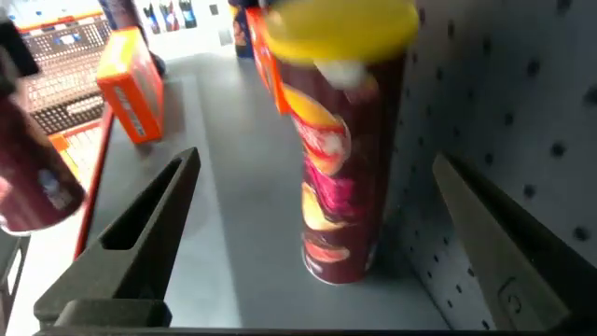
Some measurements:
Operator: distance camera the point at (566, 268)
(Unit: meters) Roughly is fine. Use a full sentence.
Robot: The point at (566, 268) has a depth from the camera of 0.07 m.
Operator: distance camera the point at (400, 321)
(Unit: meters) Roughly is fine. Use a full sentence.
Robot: The point at (400, 321) has a depth from the camera of 0.24 m.
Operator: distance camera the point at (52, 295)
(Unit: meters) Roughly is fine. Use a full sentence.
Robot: The point at (52, 295) has a depth from the camera of 0.06 m.
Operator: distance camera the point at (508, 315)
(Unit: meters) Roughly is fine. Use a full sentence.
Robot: The point at (508, 315) has a depth from the camera of 0.08 m.
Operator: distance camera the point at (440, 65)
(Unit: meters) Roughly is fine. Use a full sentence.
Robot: The point at (440, 65) has a depth from the camera of 0.17 m.
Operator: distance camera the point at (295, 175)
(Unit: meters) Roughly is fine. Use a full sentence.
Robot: The point at (295, 175) has a depth from the camera of 0.37 m.
